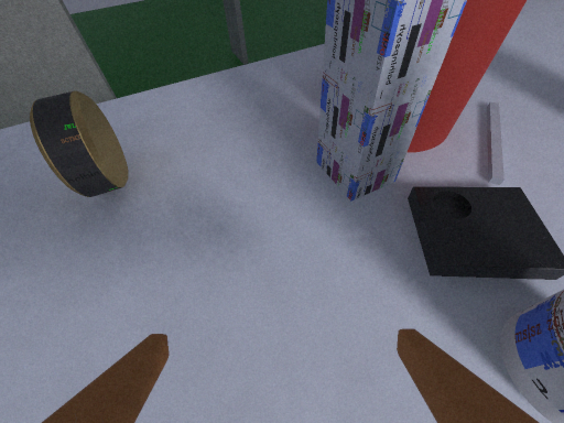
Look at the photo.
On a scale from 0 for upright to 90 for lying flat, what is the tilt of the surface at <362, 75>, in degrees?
0°
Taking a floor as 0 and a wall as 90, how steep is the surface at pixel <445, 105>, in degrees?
87°
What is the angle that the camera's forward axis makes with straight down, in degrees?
38°
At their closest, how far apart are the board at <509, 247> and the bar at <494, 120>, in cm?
1.7 cm
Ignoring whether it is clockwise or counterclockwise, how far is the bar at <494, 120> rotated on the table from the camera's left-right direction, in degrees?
67°
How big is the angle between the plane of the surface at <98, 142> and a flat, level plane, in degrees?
90°
